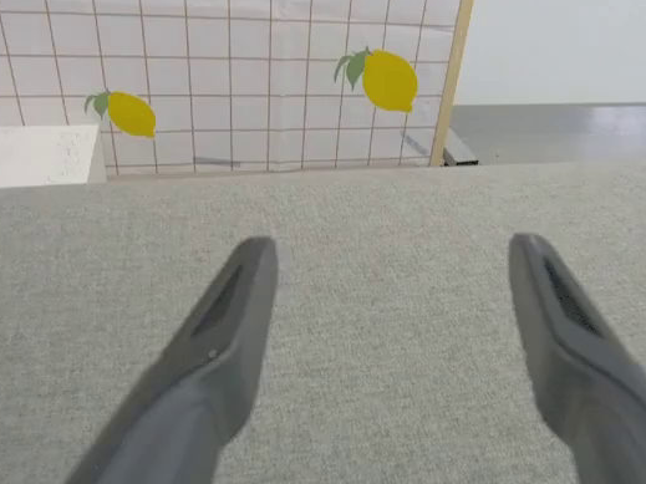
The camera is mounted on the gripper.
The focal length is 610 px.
[request] The spot at (10,416) and the spot at (596,81): which is further from the camera?
[reply] That would be the spot at (596,81).
[request] The spot at (473,190) and the spot at (372,281): which is further from the camera?
[reply] That would be the spot at (473,190).
[request] The spot at (334,467) and the spot at (481,122): which is further from the camera?
[reply] That would be the spot at (481,122).
[request] depth of the spot at (173,235)
[reply] Somewhere near 26.7 cm.
